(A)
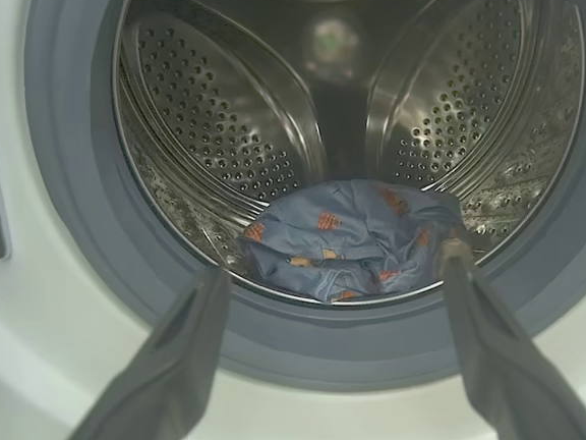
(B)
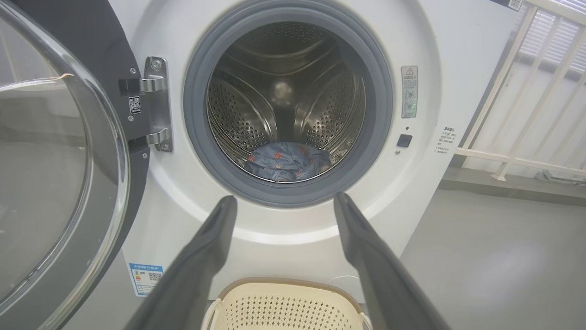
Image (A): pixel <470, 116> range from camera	58.5 centimetres
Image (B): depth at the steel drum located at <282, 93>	68.2 centimetres
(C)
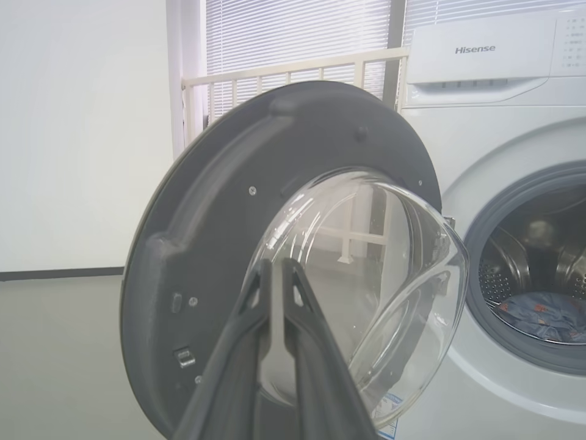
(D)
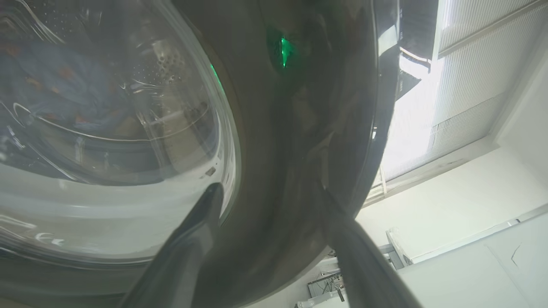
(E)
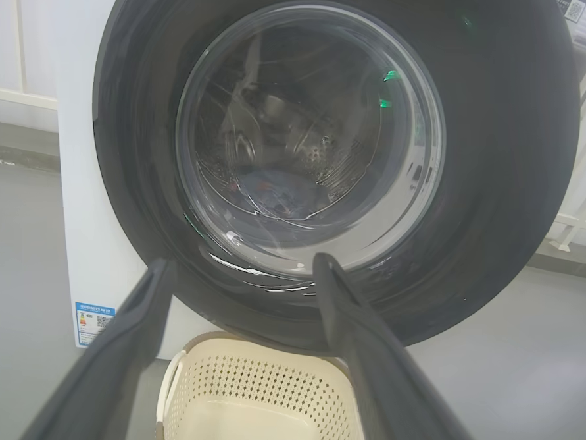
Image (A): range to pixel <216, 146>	61.9 centimetres
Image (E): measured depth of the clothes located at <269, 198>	47.1 centimetres
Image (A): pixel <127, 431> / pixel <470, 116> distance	58.9 centimetres
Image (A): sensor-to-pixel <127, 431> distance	7.1 centimetres
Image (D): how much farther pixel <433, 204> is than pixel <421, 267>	117.8 centimetres
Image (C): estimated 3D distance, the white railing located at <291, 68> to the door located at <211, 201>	145.8 centimetres
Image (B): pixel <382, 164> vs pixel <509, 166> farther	pixel <509, 166>
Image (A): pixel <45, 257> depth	27.8 centimetres
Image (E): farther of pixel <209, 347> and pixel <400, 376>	pixel <209, 347>
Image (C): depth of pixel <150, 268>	21.4 centimetres
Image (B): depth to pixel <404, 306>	5.3 centimetres
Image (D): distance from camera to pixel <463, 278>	108.0 centimetres
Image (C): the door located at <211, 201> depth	23.1 centimetres
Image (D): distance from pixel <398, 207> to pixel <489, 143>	132.2 centimetres
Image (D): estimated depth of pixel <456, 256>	113.7 centimetres
